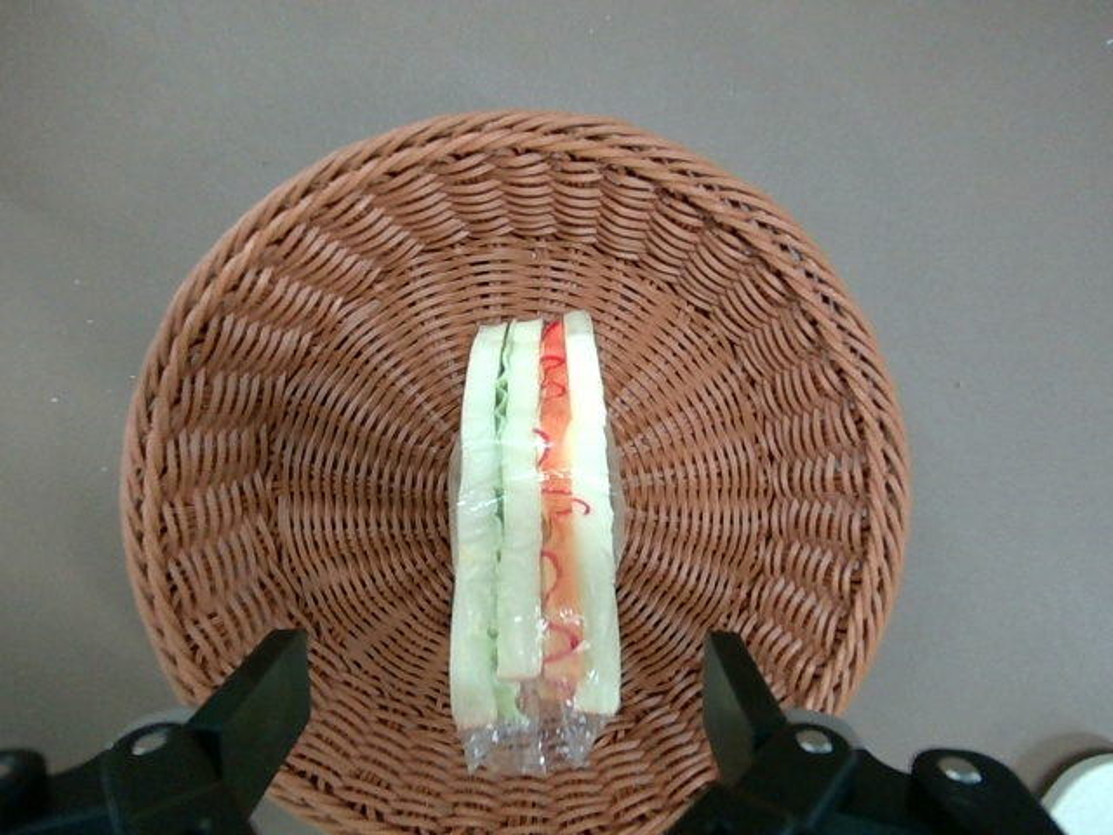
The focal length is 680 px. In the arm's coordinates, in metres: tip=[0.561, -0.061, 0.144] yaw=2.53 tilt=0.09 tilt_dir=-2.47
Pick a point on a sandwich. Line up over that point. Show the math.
Sandwich: pixel (531, 533)
Where the gripper would land: (515, 605)
Offset right in the picture ≈ 0.006 m
Offset up in the picture ≈ 0.016 m
Picture right, in the arm's axes = (cos(yaw), sin(yaw)) = (cos(2.53), sin(2.53)) = (-0.819, 0.574)
Picture up, in the arm's axes = (-sin(yaw), cos(yaw)) = (-0.574, -0.819)
Move = offset right × picture right + offset up × picture up = 0.006 × (-0.819, 0.574) + 0.016 × (-0.574, -0.819) = (-0.014, -0.010) m
Goal = tip + move = (0.561, -0.061) + (-0.014, -0.010) = (0.547, -0.071) m
Length of the move = √((-0.014)² + (-0.010)²) = 0.017 m
Already lined up (within 0.02 m)? 0.017 < 0.02, so yes
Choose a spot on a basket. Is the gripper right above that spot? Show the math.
Basket: pixel (263, 437)
Where the gripper would land: (515, 605)
Offset right in the picture ≈ -0.110 m
Offset up in the picture ≈ 0.039 m
Picture right, in the arm's axes = (cos(yaw), sin(yaw)) = (cos(2.53), sin(2.53)) = (-0.819, 0.574)
Picture up, in the arm's axes = (-sin(yaw), cos(yaw)) = (-0.574, -0.819)
Move = offset right × picture right + offset up × picture up = -0.110 × (-0.819, 0.574) + 0.039 × (-0.574, -0.819) = (0.068, -0.095) m
Goal = tip + move = (0.561, -0.061) + (0.068, -0.095) = (0.629, -0.156) m
Length of the move = √(0.068² + (-0.095)²) = 0.117 m
Lined up (within 0.02 m)? 0.117 ≥ 0.02, so no
